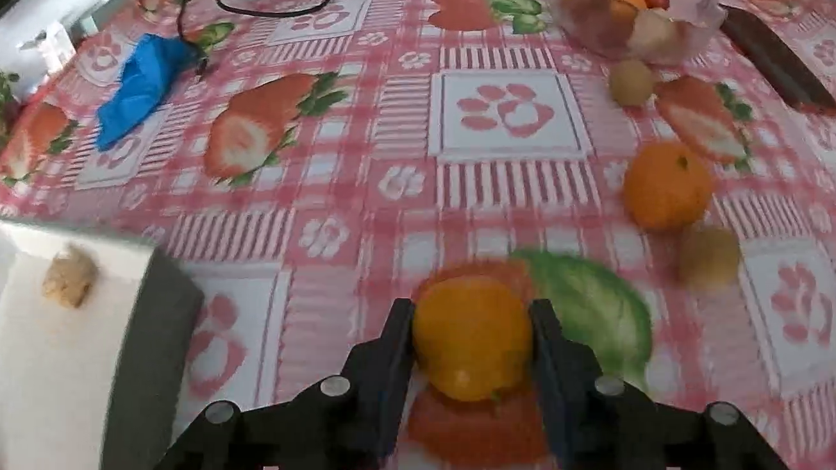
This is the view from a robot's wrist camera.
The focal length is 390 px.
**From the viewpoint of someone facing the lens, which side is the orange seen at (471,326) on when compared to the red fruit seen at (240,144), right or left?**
left

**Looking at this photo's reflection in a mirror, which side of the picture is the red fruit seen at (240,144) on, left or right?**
right

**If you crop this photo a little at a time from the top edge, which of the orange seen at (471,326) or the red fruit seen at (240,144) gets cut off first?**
the red fruit

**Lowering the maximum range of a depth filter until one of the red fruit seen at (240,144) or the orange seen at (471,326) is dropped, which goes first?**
the red fruit

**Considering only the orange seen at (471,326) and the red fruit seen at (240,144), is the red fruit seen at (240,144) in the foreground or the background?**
the background

